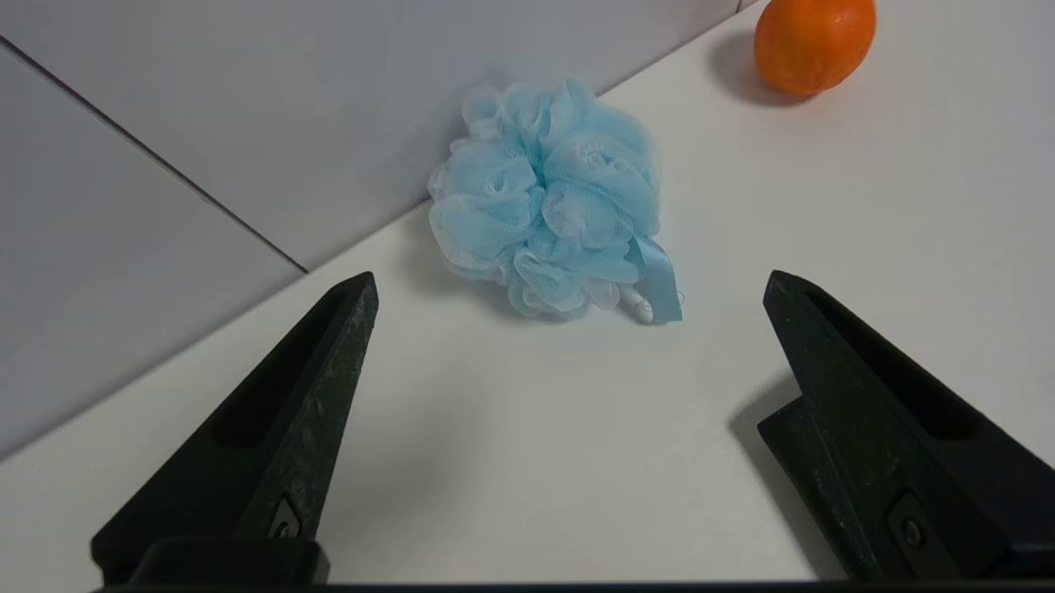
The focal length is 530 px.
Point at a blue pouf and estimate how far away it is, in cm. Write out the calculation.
Location: (548, 198)
Opposite edges: (433, 235), (658, 191)
Apparent size = √((658 − 433)² + (235 − 191)²) = 229 px
Physical size ≈ 12.8 cm
Distance from the camera = focal length × physical size / apparent size = 530 × 12.8 / 229 = 29.6 cm
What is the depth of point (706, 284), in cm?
36.3
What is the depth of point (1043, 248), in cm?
34.0
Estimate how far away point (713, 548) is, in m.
0.309
